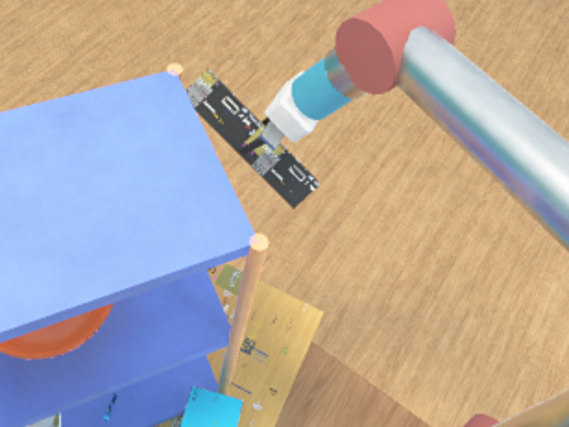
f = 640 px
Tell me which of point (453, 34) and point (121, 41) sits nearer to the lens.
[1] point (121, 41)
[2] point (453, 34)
2
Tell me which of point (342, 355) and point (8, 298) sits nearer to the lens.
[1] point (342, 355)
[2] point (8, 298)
2
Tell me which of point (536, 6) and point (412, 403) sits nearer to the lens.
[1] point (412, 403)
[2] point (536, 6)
1
